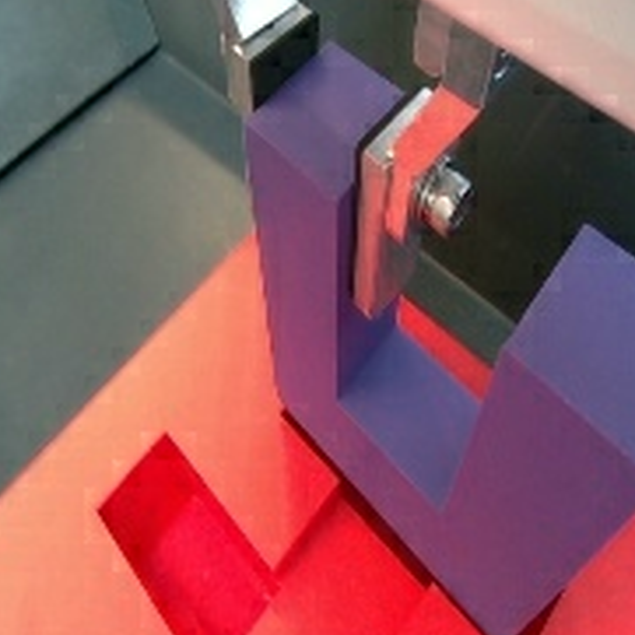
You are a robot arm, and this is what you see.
**what is distance between the spot at pixel x=292, y=454 and the spot at pixel x=170, y=450
A) 5.3cm B) 9.0cm**
A)

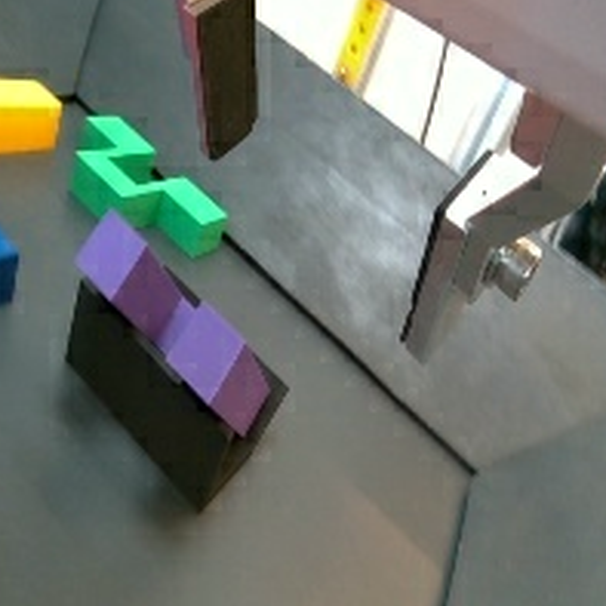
**what is distance between the spot at pixel x=438, y=139 and the spot at pixel x=235, y=570
A) 48.8cm B) 30.4cm C) 78.4cm**
A)

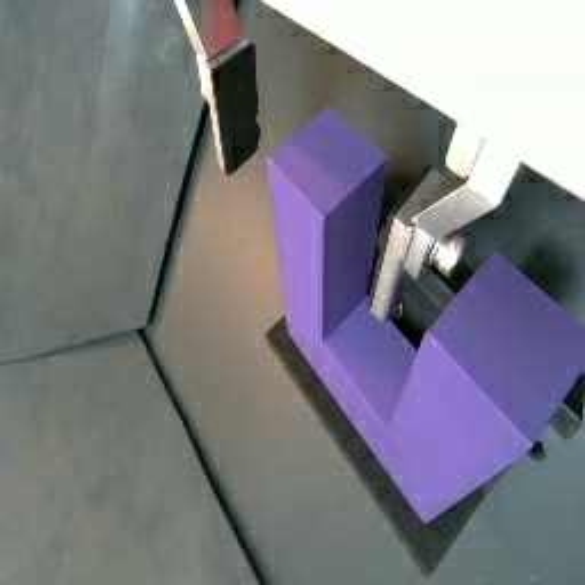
**what is distance between the spot at pixel x=350, y=451 and the spot at pixel x=497, y=389
A) 7.4cm B) 14.6cm C) 10.4cm D) 20.5cm**
C)

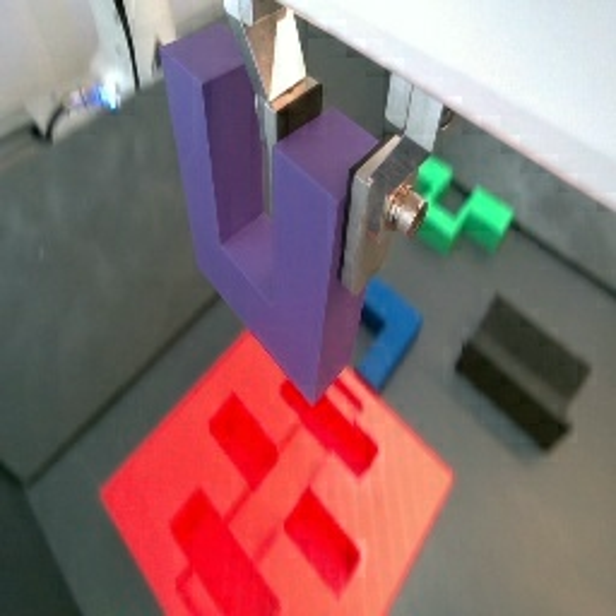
**what is distance between the spot at pixel x=229, y=383 and the spot at pixel x=583, y=345
A) 44.7cm B) 21.3cm**
A)

